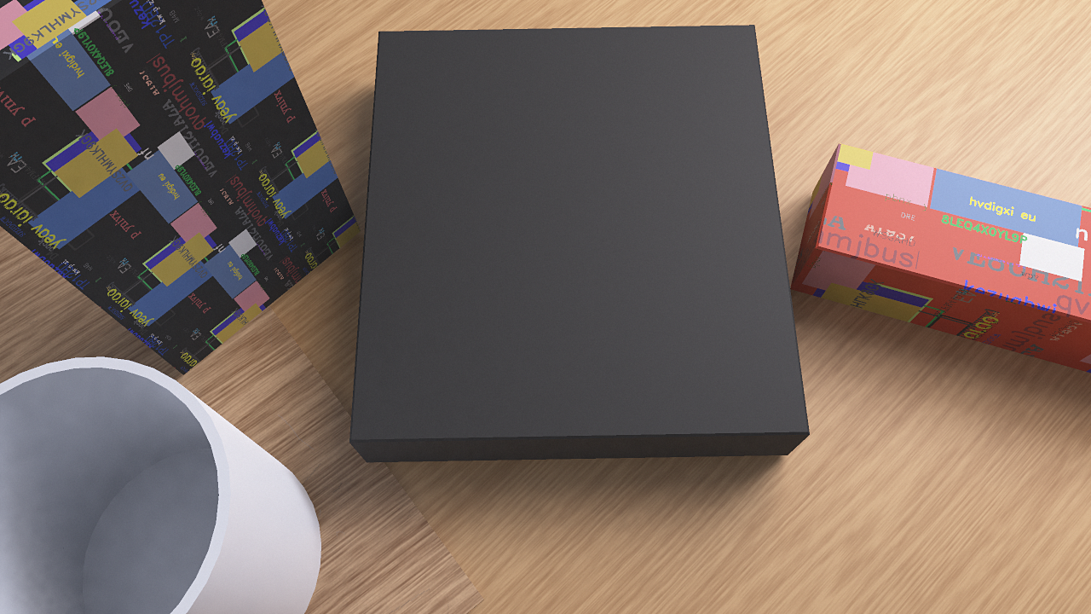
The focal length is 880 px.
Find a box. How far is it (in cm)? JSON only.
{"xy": [574, 250], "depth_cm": 32.0}
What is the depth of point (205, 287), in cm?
30.6
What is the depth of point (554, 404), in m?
0.298
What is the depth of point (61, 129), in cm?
21.7
